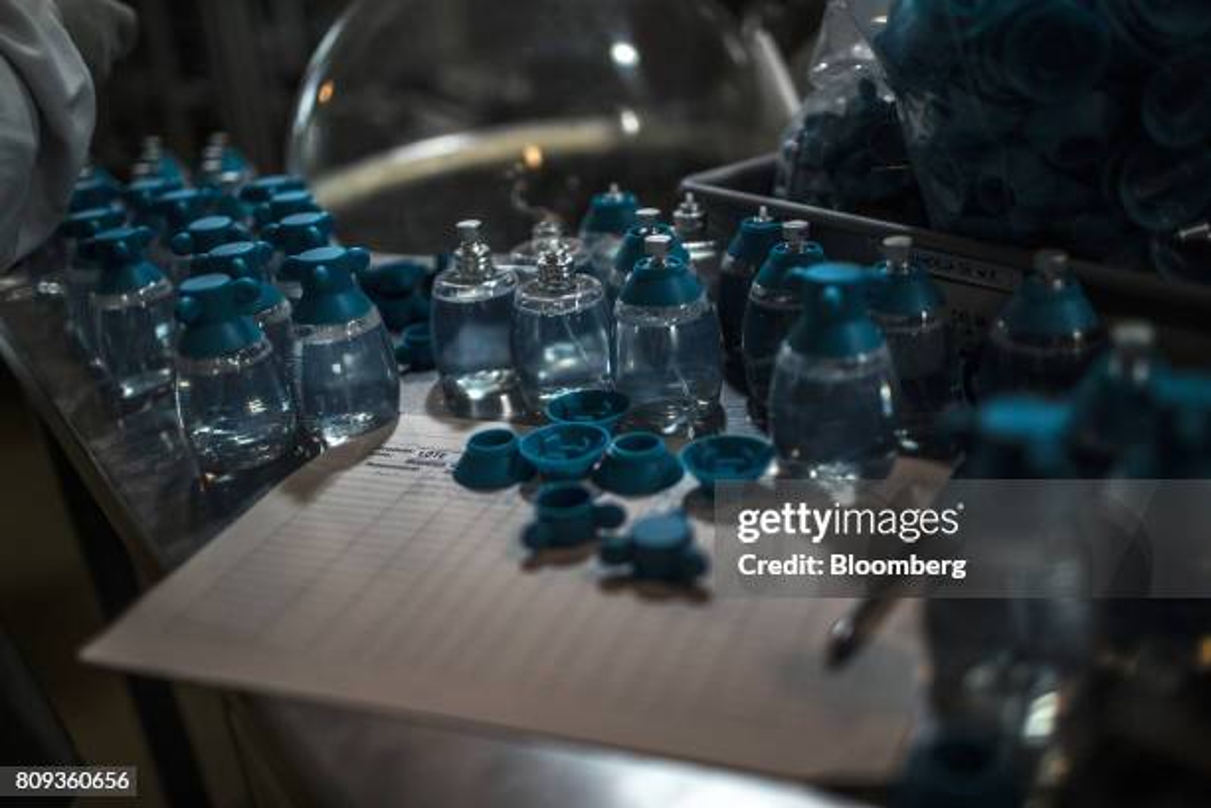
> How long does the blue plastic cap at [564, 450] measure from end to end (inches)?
1.4
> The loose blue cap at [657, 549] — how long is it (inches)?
1.4
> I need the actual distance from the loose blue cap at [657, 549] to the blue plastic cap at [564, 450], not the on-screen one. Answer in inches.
3.8
